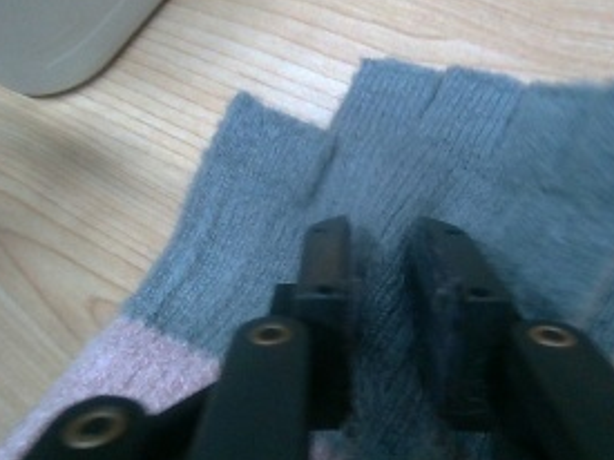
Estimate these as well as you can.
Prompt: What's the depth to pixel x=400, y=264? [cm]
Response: It's about 10.5 cm away.

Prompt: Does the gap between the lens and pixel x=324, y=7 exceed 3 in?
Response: Yes.

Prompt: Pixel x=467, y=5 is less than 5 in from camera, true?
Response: No.

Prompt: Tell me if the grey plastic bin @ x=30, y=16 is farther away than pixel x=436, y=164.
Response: Yes.

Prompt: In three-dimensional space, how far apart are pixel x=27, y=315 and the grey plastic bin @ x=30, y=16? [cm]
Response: Close to 9.4 cm.

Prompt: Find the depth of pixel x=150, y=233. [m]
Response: I'd say 0.154 m.

